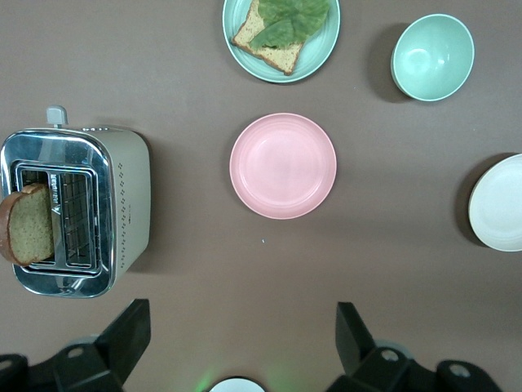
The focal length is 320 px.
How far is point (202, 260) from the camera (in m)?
0.655
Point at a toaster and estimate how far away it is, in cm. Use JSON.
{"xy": [95, 167], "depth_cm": 42.9}
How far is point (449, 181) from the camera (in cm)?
62.0
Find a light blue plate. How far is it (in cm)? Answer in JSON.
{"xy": [318, 48], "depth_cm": 55.3}
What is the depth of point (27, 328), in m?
0.683
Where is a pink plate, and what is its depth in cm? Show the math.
Position in the image: (283, 163)
Endpoints: (230, 160), (335, 172)
Size in pixels = √((335 − 230)² + (172 − 160)²) = 106 px
Real size ≈ 20.1 cm
Depth = focal length × real size / size in pixels = 320 × 20.1 / 106 = 60.7 cm
